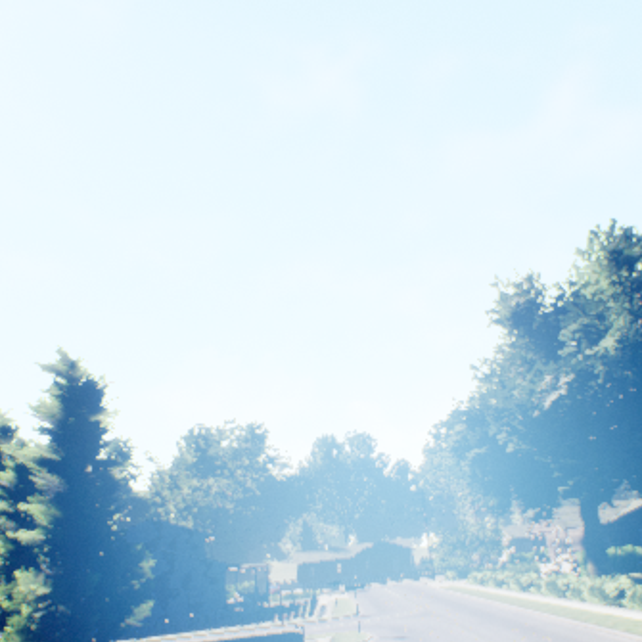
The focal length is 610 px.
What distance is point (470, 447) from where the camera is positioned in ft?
150

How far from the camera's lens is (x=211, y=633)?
39.7 m

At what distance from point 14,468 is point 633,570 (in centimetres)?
5241

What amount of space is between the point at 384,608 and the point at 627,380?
79.4 ft

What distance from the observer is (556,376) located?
37.7m

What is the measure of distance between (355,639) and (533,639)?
9.23 metres

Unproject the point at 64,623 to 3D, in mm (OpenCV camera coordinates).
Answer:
(-11902, 14192, 27147)

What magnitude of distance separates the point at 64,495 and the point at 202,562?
81.4 ft

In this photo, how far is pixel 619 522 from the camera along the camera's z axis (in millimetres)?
54780

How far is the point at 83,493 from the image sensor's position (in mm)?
29288

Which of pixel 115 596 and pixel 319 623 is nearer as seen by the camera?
pixel 115 596

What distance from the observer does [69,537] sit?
28984 mm

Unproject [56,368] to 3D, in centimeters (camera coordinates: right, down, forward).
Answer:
(-1355, 279, 3231)

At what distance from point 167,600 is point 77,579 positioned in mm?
23094

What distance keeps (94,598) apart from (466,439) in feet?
89.8

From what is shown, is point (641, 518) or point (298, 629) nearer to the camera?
point (298, 629)

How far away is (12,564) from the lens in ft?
145

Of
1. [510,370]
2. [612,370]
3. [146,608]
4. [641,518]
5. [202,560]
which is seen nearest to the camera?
[146,608]

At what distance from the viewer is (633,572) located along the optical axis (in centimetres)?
5013

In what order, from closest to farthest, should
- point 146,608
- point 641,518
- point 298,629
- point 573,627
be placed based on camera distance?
point 573,627 → point 298,629 → point 146,608 → point 641,518

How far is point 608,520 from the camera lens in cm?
5492

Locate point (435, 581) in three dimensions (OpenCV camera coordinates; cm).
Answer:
(1432, 3260, 7116)

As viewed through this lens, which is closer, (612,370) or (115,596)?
(115,596)
